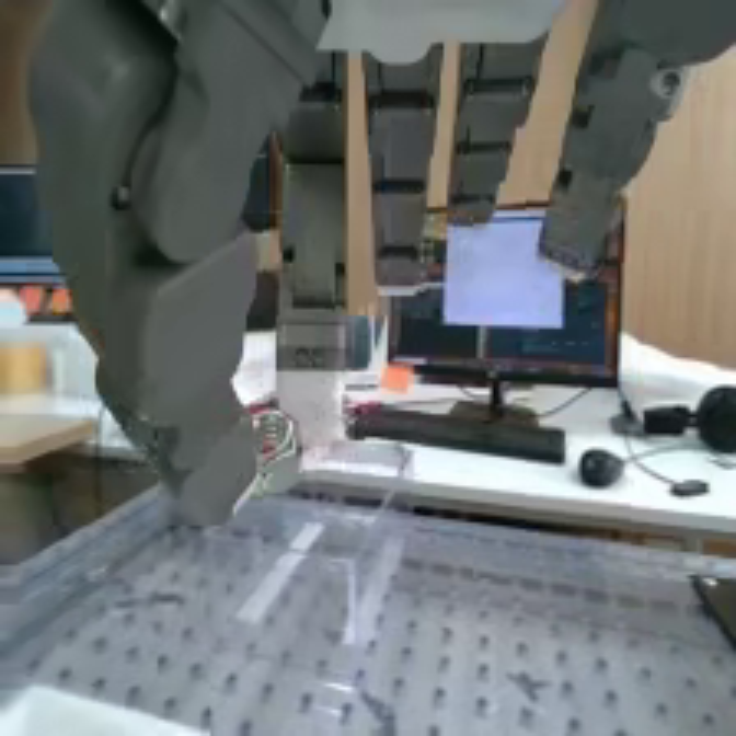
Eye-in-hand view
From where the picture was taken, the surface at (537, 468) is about 814 mm away.
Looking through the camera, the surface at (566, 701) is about 260 mm away.
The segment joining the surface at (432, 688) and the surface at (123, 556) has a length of 274 mm.
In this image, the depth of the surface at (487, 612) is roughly 331 mm.
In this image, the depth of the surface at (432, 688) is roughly 267 mm.
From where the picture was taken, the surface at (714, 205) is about 2243 mm away.
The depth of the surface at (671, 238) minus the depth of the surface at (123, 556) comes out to 1906 mm.
